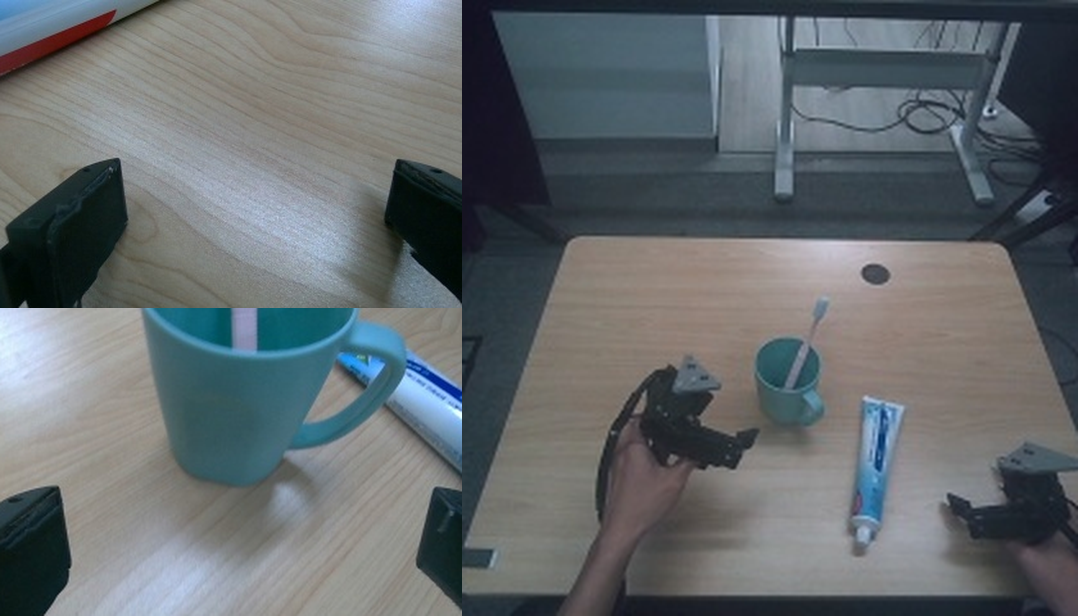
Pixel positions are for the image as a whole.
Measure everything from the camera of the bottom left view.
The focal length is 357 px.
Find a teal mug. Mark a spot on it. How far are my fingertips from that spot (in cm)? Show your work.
Where the fingertips would meet: pixel (253, 509), depth ≈ 11.2 cm
Teal mug: pixel (246, 390), depth ≈ 13.5 cm
Ahead = object depth - fingertip depth = 13.5 - 11.2 = 2.3 cm
Right of the fingertips ≈ 0.0 cm
Down from the fingertips ≈ -4.5 cm
Straight-line distance = √(ahead² + right² + down²) = √(2.3² + 0.0² + (-4.5)²) = 5.1 cm
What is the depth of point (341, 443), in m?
0.235
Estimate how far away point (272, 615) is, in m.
0.179
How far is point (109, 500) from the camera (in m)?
0.203
